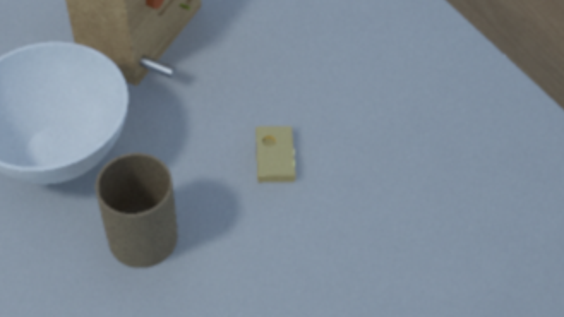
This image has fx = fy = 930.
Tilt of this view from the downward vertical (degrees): 36 degrees
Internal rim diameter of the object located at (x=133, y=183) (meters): 0.064 m
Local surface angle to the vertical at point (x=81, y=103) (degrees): 37 degrees
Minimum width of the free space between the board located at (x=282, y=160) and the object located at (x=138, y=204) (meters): 0.095 m
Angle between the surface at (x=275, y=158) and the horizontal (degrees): 0 degrees
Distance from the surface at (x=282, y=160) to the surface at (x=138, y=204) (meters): 0.153 m
